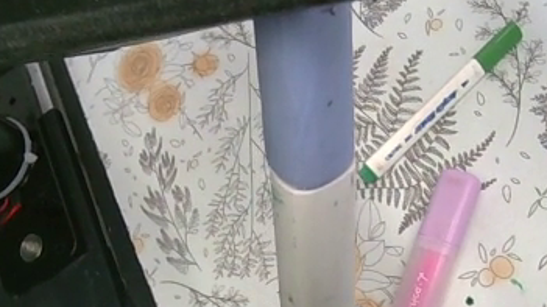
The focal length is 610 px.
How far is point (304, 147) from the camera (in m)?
0.080
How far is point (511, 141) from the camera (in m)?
0.340
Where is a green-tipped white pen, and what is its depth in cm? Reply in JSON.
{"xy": [502, 44], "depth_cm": 34.6}
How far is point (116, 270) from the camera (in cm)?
41.3
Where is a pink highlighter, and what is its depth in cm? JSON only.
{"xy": [457, 192], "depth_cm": 32.5}
